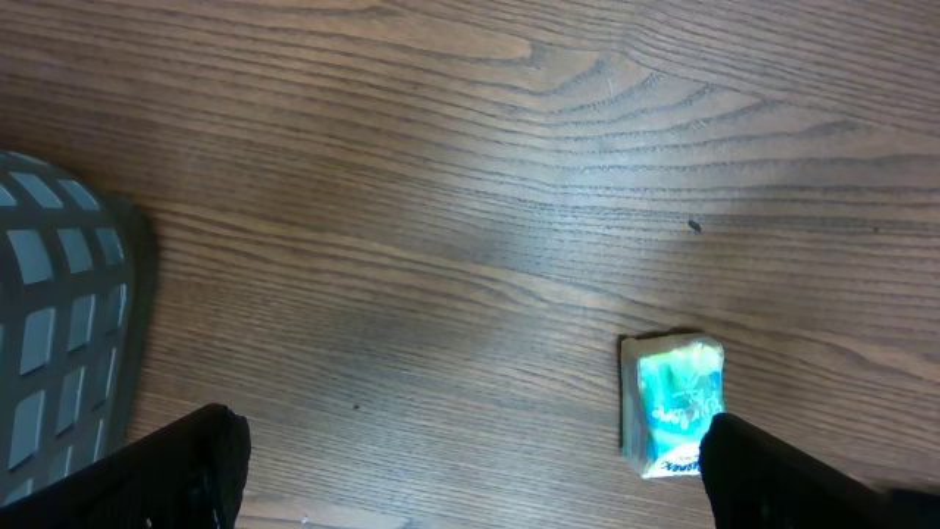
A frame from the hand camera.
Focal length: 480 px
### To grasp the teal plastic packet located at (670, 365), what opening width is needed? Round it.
5 cm

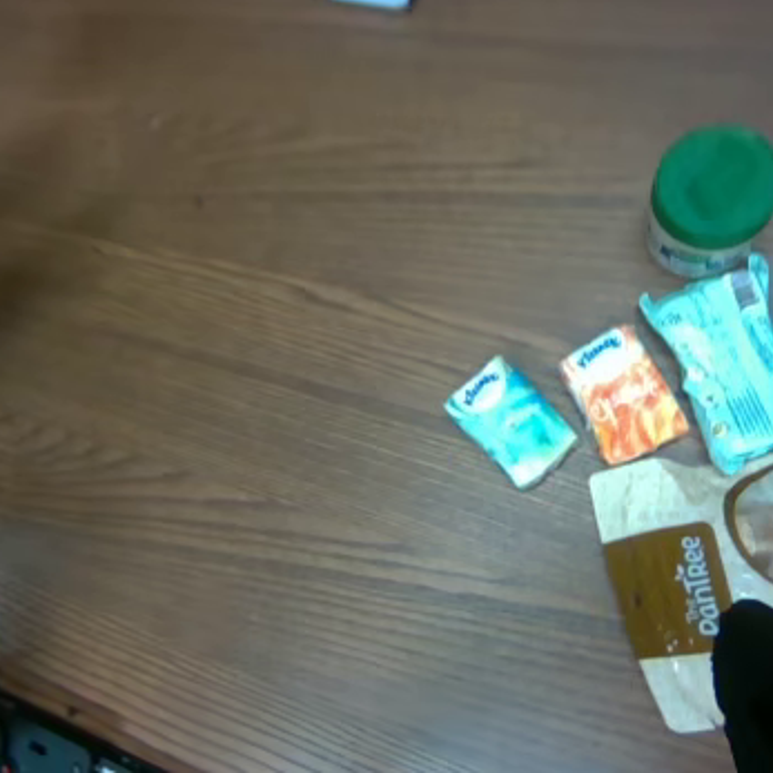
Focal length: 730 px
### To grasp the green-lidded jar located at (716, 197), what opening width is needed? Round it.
6 cm

